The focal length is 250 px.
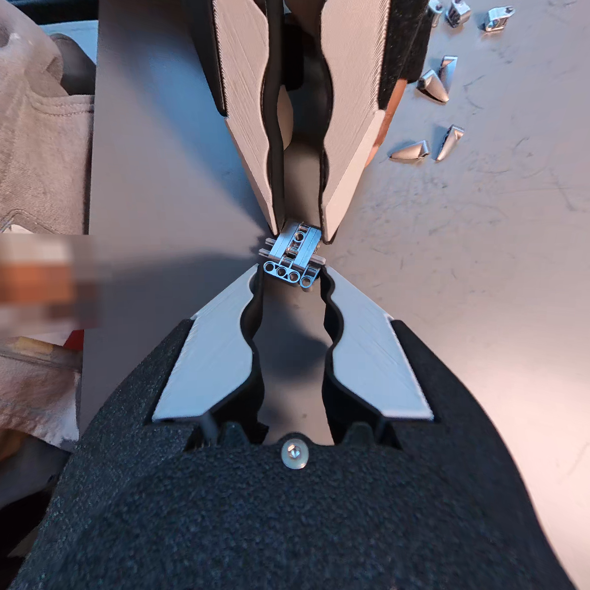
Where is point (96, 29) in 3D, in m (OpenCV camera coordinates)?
(-0.186, -0.249, 0.232)

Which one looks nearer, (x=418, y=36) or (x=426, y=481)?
(x=426, y=481)

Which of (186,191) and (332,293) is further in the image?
(186,191)

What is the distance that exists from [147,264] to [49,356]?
0.264 feet

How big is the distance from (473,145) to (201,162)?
0.178 m

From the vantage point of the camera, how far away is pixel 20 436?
15.7cm

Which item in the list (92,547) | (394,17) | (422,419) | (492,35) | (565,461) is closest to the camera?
(92,547)

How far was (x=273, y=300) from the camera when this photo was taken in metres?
0.154

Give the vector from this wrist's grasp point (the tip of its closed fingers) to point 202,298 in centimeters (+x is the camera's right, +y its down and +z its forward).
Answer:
(-5.8, 1.7, 0.3)

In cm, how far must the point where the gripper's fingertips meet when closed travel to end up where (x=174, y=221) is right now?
8.5

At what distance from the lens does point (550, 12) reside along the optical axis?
0.169 metres

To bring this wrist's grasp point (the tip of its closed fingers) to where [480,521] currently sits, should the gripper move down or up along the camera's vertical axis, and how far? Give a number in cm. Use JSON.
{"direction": "down", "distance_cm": 5.4}

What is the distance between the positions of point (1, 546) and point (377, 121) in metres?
0.375

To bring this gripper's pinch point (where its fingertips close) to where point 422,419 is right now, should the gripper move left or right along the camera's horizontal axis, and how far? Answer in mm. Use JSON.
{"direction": "right", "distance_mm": 32}

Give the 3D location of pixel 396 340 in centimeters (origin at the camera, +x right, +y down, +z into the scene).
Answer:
(3.5, 1.6, 8.6)

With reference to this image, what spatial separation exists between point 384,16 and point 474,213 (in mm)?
118

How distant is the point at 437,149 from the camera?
162mm

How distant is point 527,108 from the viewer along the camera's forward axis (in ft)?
0.534

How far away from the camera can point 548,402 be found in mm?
145

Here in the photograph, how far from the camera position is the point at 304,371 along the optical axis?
0.491 ft

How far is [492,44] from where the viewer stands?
16.8 cm

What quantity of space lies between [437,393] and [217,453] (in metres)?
0.058

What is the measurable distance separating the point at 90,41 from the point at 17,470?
0.357 metres

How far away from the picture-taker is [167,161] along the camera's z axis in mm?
165

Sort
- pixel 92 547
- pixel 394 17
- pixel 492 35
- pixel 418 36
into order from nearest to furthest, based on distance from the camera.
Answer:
pixel 92 547, pixel 394 17, pixel 418 36, pixel 492 35

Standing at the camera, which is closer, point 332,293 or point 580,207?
point 332,293

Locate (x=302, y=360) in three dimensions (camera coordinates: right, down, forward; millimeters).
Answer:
(5, 40, 150)
